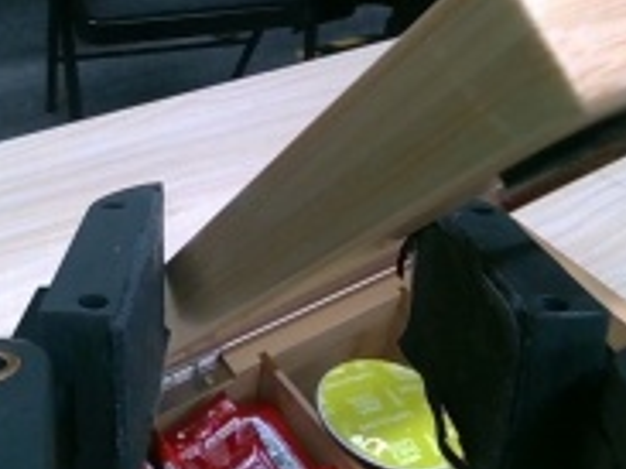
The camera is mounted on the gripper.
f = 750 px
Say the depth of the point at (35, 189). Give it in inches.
About 17.2in.

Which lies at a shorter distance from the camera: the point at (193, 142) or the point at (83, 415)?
The point at (83, 415).

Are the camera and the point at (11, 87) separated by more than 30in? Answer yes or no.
Yes.

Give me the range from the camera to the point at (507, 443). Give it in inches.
About 3.1in.

